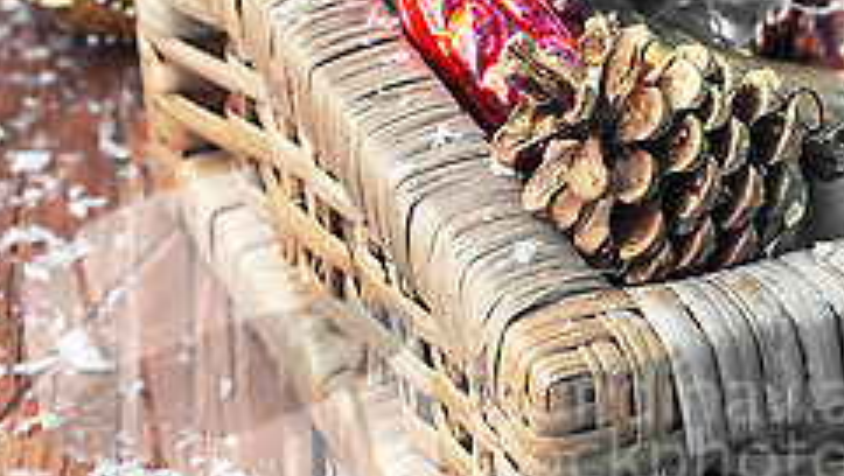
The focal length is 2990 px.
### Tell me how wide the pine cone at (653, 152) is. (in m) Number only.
0.044

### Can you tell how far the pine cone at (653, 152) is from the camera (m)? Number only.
0.534

